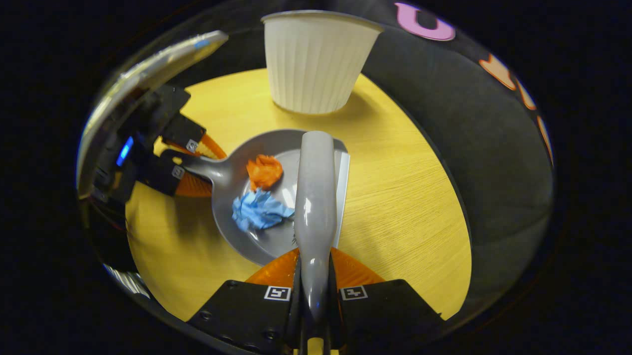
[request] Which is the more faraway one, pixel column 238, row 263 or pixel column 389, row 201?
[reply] Pixel column 389, row 201.
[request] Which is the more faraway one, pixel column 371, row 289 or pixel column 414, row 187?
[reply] Pixel column 414, row 187.
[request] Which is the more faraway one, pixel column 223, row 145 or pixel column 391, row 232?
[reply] Pixel column 223, row 145.
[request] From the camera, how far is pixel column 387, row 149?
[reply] 0.35 metres.
